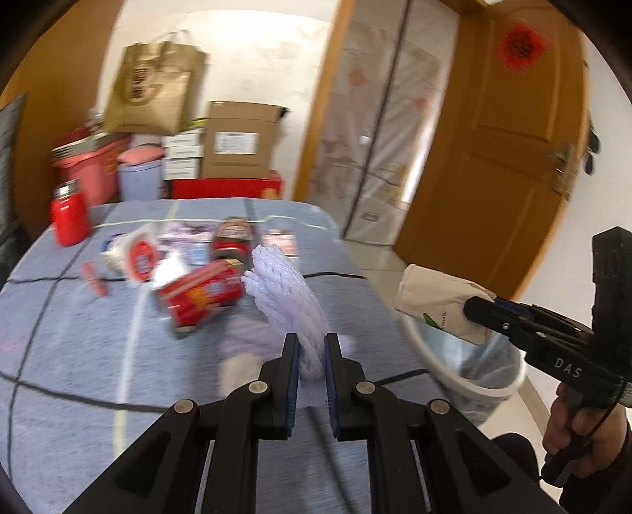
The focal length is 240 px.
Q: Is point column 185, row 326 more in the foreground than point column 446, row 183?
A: yes
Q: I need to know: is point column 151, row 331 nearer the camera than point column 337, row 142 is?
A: yes
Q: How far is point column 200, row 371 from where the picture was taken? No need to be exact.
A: 7 inches
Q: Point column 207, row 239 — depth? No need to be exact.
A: 11 inches
